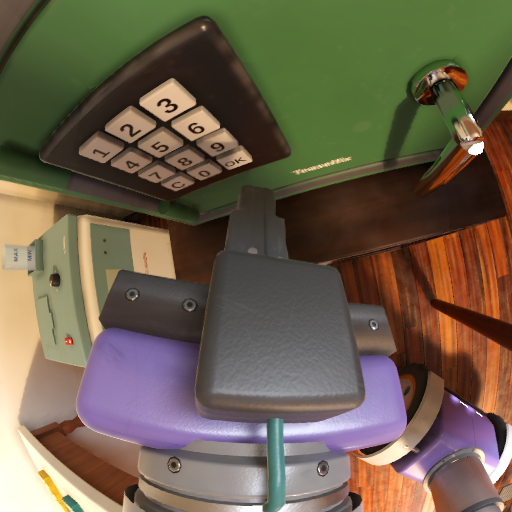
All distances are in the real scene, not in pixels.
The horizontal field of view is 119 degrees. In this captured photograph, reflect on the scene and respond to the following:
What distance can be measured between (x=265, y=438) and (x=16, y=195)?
3.417 ft

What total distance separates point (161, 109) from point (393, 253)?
86.2 centimetres

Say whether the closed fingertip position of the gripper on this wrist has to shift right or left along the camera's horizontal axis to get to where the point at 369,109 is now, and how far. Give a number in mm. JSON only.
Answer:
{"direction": "right", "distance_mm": 72}

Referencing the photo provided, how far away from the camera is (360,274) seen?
0.810m

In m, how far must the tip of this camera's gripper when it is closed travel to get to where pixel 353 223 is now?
0.141

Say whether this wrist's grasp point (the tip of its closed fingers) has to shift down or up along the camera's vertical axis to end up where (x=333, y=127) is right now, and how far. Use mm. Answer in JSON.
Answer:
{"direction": "up", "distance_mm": 53}

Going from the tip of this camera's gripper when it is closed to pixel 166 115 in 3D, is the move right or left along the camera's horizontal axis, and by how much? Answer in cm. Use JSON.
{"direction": "left", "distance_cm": 3.7}

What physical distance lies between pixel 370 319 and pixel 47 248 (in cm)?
68.4

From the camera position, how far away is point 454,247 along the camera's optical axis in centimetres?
68.7

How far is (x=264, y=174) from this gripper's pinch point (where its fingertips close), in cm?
6.3

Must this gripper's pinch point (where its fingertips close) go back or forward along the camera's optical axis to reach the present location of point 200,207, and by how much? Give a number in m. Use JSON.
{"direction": "forward", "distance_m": 0.098}

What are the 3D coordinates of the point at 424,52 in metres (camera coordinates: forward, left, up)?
(0.071, -0.083, 0.100)

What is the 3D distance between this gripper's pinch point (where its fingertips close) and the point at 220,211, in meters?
0.126

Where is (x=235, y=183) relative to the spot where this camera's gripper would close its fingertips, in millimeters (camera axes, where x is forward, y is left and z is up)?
(57, 17, 32)

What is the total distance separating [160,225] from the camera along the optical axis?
3.664 feet

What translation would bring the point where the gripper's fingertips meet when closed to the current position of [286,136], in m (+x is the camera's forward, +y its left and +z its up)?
(-0.006, -0.021, 0.046)

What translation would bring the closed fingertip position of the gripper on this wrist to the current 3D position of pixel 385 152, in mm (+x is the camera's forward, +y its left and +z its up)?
(35, -119, 62)

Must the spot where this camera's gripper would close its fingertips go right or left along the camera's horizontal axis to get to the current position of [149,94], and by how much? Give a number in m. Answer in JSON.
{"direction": "left", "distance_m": 0.040}

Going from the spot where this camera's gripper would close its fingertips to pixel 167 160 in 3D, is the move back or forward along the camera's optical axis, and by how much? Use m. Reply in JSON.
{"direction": "back", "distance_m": 0.029}

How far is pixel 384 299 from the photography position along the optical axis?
2.544ft
